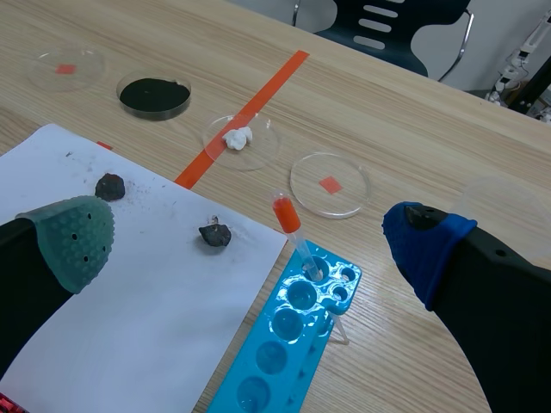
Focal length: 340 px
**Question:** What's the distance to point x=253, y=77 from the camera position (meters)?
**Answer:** approximately 0.48 meters

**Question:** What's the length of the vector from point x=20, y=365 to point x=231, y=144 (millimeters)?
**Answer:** approximately 266 millimeters

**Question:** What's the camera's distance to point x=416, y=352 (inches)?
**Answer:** approximately 11 inches

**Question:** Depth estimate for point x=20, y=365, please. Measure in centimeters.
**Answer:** approximately 24 centimeters

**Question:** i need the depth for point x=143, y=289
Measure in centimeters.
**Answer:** approximately 28 centimeters

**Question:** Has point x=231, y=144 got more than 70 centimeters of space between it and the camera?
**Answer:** nope

